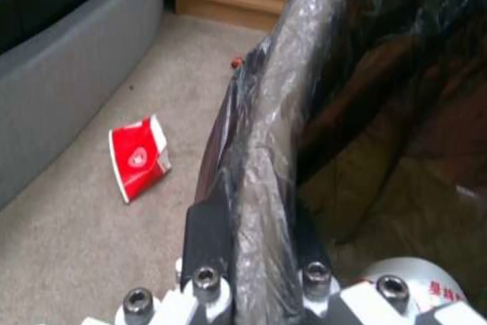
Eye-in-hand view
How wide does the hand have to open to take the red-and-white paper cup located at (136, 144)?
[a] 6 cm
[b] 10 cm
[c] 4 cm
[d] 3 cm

[b]

